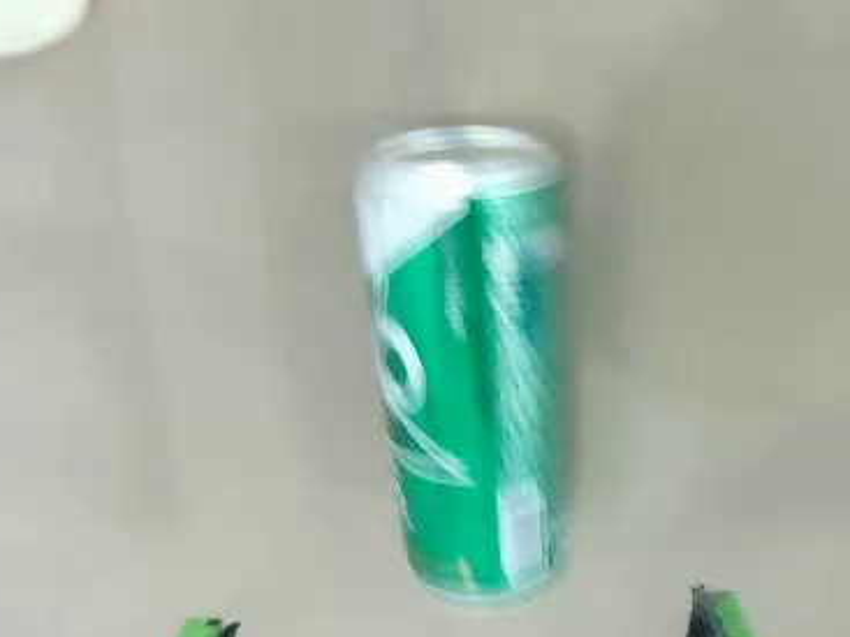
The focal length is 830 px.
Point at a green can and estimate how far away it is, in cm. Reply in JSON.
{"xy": [459, 200], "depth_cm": 18.6}
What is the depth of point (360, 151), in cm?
23.5
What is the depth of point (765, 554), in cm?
28.3
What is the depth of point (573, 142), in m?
0.222
